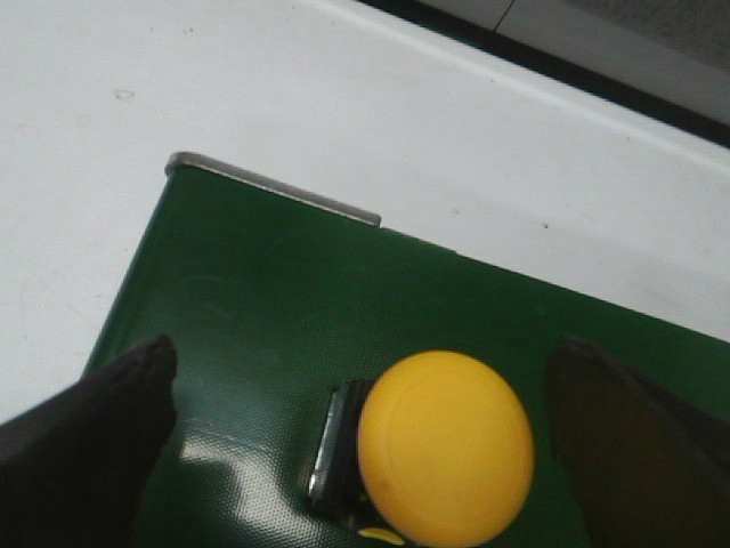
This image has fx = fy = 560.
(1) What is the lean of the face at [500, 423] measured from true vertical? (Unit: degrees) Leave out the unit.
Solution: 81
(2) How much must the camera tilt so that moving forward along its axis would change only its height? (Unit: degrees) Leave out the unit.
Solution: 24
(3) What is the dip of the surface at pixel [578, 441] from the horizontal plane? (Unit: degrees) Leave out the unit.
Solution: 83
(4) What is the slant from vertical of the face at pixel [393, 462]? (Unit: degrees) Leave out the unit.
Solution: 74
